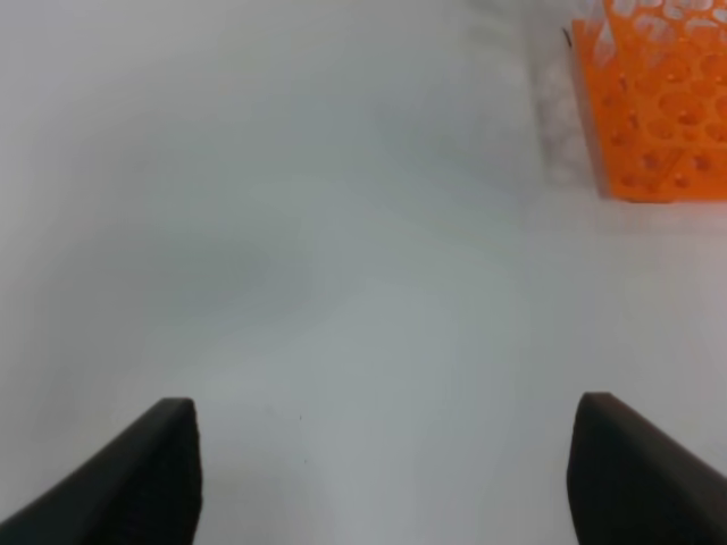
> How far from the camera would you say the spot at pixel (x=99, y=77) is, in millimeters? No need to be exact. Tell me briefly.
Roughly 467 mm.
> Which is further into the scene, the spot at pixel (x=78, y=209) or the spot at pixel (x=322, y=59)? Tell me briefly.
The spot at pixel (x=322, y=59) sits farther back.
> Work out how far the spot at pixel (x=644, y=414) is from the camera's viewpoint. I need it in millimeters. No need to be exact. Tell me briefly.
Roughly 376 mm from the viewpoint.
> Which of these two is further from the camera: the spot at pixel (x=256, y=318), the spot at pixel (x=240, y=98)? Tell me briefly.
The spot at pixel (x=240, y=98) sits farther back.
> How far would I have to move to get from the spot at pixel (x=256, y=318) to the spot at pixel (x=240, y=98) in a straight line, in millimeters? No need to be exact. Tell me briefly.
approx 169 mm
